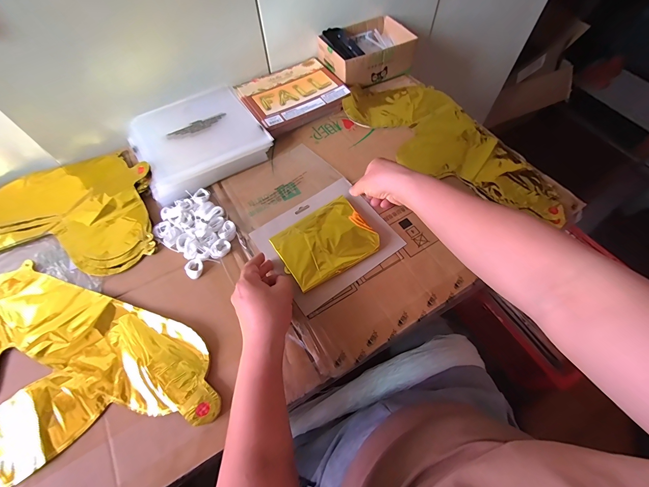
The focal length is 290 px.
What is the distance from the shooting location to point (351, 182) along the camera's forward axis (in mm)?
522

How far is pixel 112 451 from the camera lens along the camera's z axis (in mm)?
343

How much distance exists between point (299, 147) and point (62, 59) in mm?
432

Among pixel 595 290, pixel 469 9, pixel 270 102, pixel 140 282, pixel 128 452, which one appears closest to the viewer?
pixel 595 290

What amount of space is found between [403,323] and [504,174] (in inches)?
13.49

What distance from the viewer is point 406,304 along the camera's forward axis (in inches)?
16.53

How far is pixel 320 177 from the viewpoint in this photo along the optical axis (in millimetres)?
531

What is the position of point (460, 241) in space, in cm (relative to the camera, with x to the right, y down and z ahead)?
(15.5, -0.2, 33.5)

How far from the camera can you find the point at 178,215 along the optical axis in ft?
1.622

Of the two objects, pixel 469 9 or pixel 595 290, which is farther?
pixel 469 9

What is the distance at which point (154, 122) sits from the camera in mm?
580

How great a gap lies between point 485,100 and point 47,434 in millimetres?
1488

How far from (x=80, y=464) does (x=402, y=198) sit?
49.8 centimetres

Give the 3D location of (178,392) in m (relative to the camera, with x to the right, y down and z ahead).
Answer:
(-0.179, 0.183, 0.360)

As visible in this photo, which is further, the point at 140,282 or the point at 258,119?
the point at 258,119

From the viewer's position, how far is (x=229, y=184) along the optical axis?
0.536m

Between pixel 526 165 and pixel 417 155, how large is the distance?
19.7cm

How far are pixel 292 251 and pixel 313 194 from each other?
0.392 ft

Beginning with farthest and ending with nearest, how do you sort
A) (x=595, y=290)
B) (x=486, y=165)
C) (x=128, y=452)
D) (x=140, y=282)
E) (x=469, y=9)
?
1. (x=469, y=9)
2. (x=486, y=165)
3. (x=140, y=282)
4. (x=128, y=452)
5. (x=595, y=290)

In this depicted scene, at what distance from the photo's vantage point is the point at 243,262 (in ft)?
1.491

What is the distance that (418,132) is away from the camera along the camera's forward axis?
57.5 cm

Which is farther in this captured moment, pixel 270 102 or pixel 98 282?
pixel 270 102

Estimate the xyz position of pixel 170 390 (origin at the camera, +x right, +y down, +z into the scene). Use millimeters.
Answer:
(-191, 181, 362)
